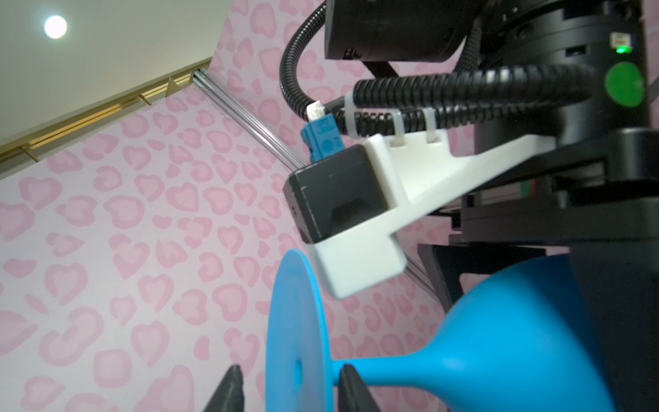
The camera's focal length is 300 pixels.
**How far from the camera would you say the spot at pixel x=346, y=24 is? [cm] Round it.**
13cm

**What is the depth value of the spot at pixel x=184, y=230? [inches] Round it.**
23in

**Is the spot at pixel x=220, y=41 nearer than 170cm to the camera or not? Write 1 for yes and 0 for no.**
1

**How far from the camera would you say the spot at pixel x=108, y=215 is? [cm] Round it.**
51cm

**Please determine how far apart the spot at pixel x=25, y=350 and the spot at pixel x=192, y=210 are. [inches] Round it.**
13in

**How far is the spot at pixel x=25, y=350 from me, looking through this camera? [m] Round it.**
0.35m

